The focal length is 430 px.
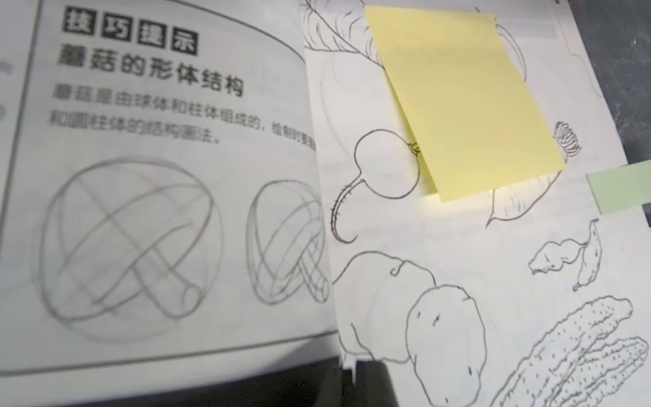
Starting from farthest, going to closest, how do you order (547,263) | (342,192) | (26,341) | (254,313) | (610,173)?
(610,173) → (547,263) → (342,192) → (254,313) → (26,341)

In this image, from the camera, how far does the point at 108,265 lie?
8.5 cm

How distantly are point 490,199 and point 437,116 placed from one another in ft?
0.119

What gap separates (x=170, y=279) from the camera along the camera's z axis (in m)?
0.090

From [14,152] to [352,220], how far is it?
88 millimetres

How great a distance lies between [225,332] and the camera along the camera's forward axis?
9.5cm

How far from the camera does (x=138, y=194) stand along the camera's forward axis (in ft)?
0.289

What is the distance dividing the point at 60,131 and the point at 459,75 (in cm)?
14.5

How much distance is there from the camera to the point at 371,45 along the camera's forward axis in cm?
15.5

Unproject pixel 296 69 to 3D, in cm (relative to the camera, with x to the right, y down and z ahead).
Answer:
(-0.9, -4.0, 13.0)

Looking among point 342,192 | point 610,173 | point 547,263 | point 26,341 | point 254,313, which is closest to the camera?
point 26,341

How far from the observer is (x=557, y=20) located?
0.223m

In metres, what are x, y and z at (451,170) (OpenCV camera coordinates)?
(0.048, -0.012, 0.158)

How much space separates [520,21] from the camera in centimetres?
20.6

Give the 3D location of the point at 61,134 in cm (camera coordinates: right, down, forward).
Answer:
(-5.0, -1.3, 8.3)

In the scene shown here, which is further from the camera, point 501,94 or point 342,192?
point 501,94

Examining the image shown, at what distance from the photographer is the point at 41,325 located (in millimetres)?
79

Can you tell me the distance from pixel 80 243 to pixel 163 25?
4.8cm

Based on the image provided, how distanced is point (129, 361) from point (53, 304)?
1.7 cm

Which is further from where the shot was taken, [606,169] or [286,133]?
[606,169]

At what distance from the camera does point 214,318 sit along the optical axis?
0.310ft

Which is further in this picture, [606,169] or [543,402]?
[606,169]
